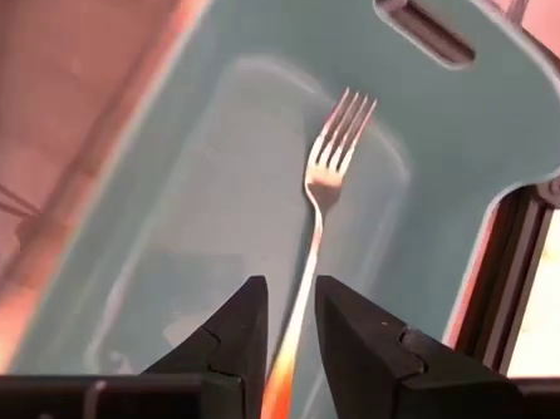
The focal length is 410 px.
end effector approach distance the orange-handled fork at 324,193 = 9.9 centimetres
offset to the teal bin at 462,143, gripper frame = right by 8.7 centimetres; up by 2.2 centimetres; forward by 9.8 centimetres
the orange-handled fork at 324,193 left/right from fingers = right by 2.2 centimetres
